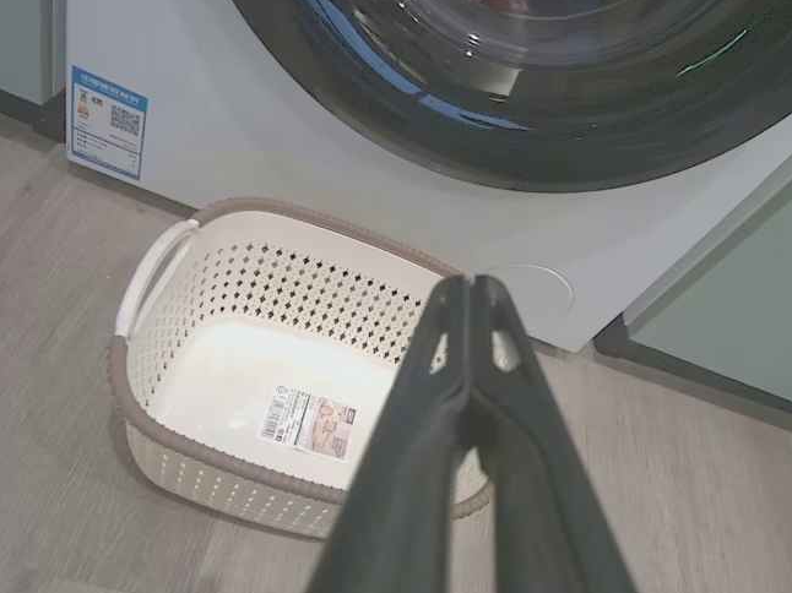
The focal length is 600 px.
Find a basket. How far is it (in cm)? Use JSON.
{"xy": [195, 288], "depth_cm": 52.6}
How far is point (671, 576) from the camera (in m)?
0.634
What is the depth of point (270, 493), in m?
0.400
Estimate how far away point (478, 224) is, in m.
0.606
